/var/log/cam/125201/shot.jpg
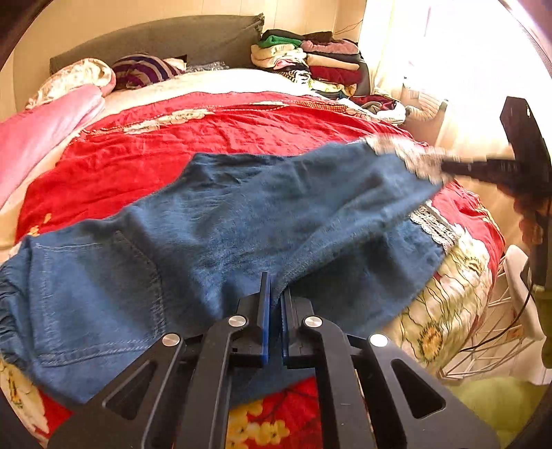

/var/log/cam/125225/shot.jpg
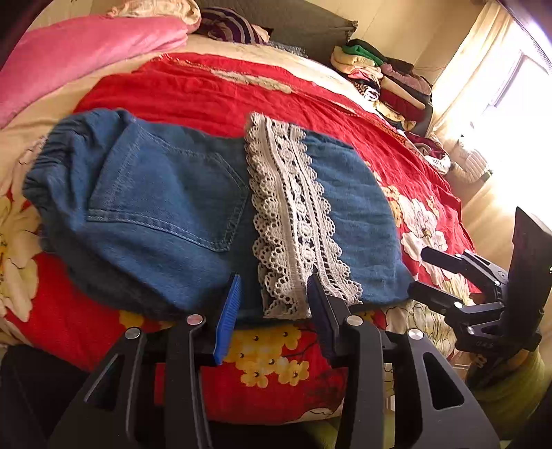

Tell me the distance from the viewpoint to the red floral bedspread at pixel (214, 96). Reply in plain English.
In this image, the depth of the red floral bedspread at pixel (214, 96) is roughly 0.264 m.
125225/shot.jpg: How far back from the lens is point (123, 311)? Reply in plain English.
In camera coordinates, point (123, 311) has a depth of 0.100 m.
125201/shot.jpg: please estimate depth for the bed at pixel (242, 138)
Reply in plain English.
The distance from the camera to the bed at pixel (242, 138) is 0.318 m.
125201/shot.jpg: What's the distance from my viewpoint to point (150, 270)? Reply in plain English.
The distance from the camera to point (150, 270) is 0.129 m.
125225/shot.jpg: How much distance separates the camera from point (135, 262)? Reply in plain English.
From the look of it, point (135, 262) is 0.091 m from the camera.
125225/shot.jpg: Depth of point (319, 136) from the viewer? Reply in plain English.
From the look of it, point (319, 136) is 0.248 m from the camera.
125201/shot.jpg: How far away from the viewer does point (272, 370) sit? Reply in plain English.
From the lens, point (272, 370) is about 0.108 m away.
